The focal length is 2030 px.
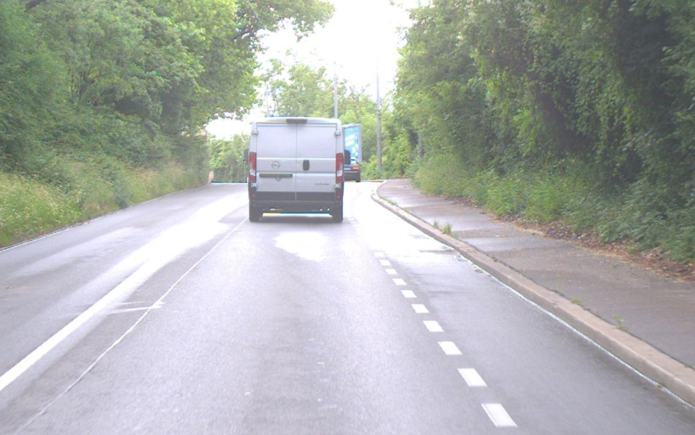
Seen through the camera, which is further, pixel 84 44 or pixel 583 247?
pixel 84 44

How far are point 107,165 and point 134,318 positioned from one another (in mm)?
42935

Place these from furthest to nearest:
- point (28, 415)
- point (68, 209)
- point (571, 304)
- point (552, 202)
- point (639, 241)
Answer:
point (68, 209)
point (552, 202)
point (639, 241)
point (571, 304)
point (28, 415)

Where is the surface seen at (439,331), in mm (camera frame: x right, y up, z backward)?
(796, -977, -17616)

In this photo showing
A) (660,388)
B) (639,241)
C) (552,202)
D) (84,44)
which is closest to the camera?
(660,388)

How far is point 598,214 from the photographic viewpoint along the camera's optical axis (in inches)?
1229

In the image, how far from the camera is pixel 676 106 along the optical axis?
25.9 meters

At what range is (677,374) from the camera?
43.6ft

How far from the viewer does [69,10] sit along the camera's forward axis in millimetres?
57868

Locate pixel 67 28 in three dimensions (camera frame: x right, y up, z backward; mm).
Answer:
(-7830, 5259, -56748)

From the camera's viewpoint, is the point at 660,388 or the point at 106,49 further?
the point at 106,49

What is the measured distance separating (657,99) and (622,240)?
336 cm

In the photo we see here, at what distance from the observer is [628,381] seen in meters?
14.1

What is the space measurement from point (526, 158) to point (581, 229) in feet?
49.5

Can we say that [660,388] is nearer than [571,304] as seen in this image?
Yes

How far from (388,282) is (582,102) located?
32.7 feet

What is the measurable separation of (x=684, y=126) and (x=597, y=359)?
1087 centimetres

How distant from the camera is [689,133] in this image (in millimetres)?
25596

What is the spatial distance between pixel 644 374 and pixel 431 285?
9.18 metres

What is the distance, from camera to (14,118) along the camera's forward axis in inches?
1887

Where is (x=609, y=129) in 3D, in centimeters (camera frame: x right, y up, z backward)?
(411, 137, -3193)

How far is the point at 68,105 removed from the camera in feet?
181

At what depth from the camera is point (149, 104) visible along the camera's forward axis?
76.5 m
